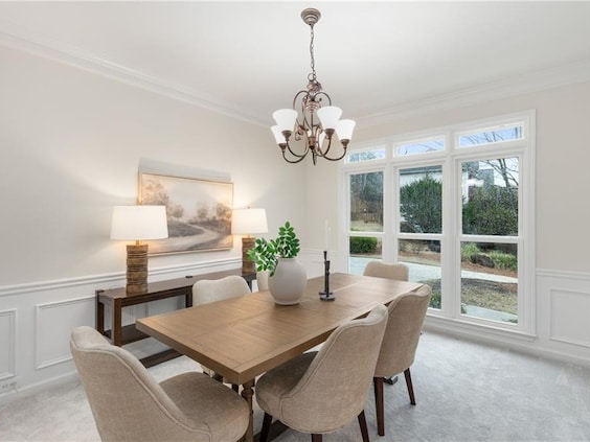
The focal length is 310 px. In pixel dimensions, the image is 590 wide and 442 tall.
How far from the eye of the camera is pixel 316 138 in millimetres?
2251

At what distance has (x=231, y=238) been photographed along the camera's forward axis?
3.83 meters

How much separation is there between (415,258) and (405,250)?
17 cm

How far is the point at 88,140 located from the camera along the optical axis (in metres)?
2.77

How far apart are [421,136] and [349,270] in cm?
205

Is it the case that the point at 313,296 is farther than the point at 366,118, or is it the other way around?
the point at 366,118

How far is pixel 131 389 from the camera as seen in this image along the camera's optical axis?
111 cm

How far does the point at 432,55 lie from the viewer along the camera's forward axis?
261 cm

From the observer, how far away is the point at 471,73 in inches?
116

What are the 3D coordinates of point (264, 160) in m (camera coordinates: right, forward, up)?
(-0.42, 4.29, 0.84)

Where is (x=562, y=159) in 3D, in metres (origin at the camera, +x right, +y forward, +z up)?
(2.56, 2.83, 0.59)

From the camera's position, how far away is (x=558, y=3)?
197 centimetres

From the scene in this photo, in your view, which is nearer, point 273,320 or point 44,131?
point 273,320

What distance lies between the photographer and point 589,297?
2708 mm

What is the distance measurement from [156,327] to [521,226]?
11.3 feet

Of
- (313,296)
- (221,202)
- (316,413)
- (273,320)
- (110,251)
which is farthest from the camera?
(221,202)

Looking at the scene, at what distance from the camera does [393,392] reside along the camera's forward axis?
2.38m

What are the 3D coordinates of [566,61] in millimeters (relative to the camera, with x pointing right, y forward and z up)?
(2455, 2676, 1446)

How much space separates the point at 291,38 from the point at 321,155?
3.13ft

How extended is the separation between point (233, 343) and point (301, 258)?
3.44 metres

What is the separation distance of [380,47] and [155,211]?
235cm

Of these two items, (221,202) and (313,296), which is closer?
(313,296)

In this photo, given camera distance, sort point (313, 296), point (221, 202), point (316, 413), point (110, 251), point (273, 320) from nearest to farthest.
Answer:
point (316, 413), point (273, 320), point (313, 296), point (110, 251), point (221, 202)
